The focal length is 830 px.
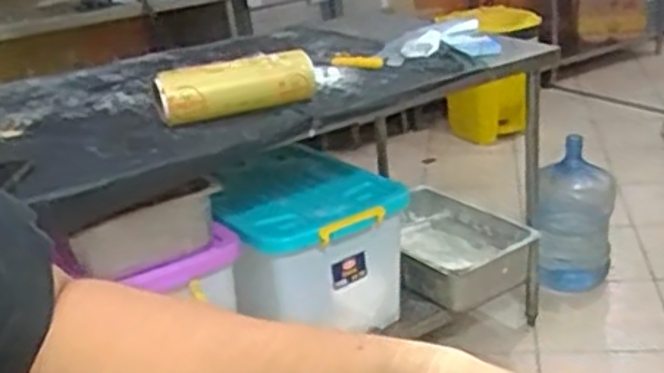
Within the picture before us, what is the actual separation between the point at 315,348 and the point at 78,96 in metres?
1.777

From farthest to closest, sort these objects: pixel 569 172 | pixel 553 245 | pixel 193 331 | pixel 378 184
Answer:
pixel 553 245, pixel 569 172, pixel 378 184, pixel 193 331

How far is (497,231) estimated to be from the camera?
2.419 meters

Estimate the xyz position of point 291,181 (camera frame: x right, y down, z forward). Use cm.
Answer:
(-9.5, -1.1, 205.5)

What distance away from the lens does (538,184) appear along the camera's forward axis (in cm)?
245.3

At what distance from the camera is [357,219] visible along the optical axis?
73.61 inches

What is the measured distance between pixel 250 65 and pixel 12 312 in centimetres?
142.9

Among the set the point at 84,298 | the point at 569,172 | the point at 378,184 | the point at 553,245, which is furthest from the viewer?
the point at 553,245

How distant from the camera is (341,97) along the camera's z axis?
177.4 centimetres

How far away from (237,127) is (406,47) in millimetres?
599

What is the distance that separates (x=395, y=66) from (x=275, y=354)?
171.4 cm

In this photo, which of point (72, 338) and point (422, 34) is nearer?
point (72, 338)

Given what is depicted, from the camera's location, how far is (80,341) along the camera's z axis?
1.170ft

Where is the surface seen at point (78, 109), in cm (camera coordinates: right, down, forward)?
(-54.0, -16.2, 190.3)

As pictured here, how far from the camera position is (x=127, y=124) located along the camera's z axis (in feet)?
5.840

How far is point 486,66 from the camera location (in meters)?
1.973

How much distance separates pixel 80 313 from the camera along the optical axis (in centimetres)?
36.6

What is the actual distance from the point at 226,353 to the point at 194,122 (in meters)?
1.402

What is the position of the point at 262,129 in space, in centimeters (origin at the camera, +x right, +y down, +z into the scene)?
(-13.3, -10.9, 167.5)

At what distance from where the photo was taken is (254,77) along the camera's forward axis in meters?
1.737

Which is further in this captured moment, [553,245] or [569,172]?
[553,245]

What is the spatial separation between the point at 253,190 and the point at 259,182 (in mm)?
43

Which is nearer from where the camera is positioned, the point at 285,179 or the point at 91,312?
the point at 91,312
